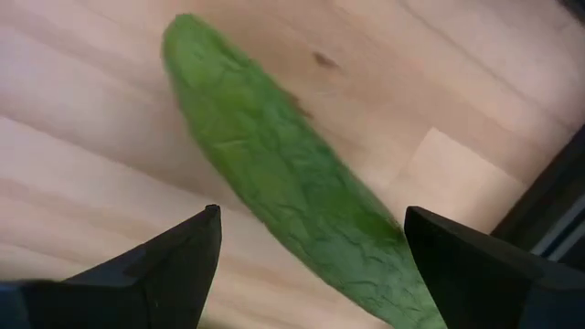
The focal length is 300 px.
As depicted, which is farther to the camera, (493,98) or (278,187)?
(493,98)

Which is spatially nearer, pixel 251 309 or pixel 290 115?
pixel 290 115

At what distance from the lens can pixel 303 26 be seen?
0.108m

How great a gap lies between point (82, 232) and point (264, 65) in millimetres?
101

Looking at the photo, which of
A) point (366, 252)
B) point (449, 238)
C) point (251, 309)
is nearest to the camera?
point (449, 238)

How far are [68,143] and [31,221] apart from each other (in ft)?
0.123

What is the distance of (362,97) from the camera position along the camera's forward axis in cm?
12.2

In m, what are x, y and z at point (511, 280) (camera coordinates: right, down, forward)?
(0.047, 0.024, 0.063)

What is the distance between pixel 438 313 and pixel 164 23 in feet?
0.511

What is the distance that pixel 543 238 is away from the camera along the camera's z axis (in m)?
0.148

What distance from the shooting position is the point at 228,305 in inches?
5.89

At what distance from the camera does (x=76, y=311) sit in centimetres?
4.3

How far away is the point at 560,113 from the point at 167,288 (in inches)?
7.23

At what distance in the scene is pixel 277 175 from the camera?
0.093 metres

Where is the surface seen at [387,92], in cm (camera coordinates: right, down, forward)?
(4.0, -3.1, 12.3)

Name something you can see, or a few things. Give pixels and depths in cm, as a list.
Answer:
- green cucumber (284,201): 9.6 cm

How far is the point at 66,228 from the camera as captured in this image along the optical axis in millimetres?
120

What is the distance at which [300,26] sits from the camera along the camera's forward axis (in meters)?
0.108
